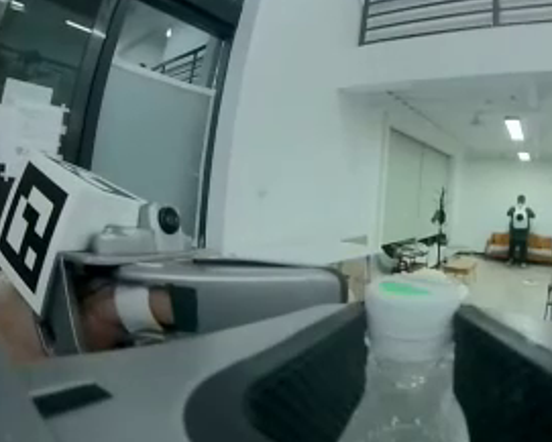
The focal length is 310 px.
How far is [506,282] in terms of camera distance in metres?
4.565

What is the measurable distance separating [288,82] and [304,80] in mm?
217

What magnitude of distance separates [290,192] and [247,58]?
126.1 cm

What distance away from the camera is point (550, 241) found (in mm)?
5067

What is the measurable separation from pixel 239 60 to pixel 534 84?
2736 millimetres

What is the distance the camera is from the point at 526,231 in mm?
5310

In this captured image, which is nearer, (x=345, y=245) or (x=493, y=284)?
(x=345, y=245)

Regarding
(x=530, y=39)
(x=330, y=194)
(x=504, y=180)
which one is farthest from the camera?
(x=504, y=180)

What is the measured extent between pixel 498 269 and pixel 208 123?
6.279m

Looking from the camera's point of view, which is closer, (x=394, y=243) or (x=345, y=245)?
(x=345, y=245)

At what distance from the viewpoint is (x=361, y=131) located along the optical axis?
11.806 ft

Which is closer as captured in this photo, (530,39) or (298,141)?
(530,39)

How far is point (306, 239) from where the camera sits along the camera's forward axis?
127.04 inches

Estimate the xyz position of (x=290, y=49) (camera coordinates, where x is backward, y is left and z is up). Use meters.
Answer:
(-2.638, -0.034, 1.551)

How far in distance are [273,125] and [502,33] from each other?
2217 millimetres

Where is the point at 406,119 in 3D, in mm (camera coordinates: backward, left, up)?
(-4305, -1957, 1585)

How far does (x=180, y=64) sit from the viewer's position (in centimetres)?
246.4

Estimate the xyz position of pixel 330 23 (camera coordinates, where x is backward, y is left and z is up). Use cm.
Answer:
(-287.2, -43.7, 209.6)

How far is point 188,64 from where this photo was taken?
2515 mm

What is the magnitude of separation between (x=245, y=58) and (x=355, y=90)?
4.251 ft

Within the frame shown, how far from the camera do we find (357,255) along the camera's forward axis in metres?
2.558

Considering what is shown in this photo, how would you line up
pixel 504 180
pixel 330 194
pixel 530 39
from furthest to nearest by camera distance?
pixel 504 180 > pixel 330 194 > pixel 530 39

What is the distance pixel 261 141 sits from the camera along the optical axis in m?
2.661
